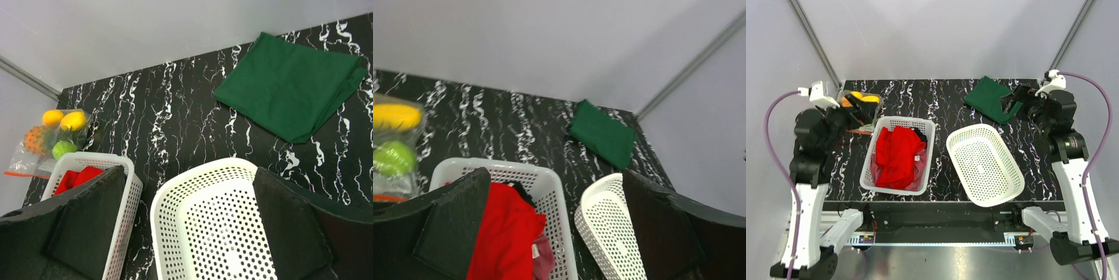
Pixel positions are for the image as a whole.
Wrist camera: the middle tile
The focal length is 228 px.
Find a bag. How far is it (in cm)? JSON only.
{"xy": [402, 181], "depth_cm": 44.0}
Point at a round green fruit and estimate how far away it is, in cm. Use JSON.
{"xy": [393, 158], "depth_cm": 42.9}
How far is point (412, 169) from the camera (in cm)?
45.4
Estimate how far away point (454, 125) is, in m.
0.61
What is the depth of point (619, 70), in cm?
84.8
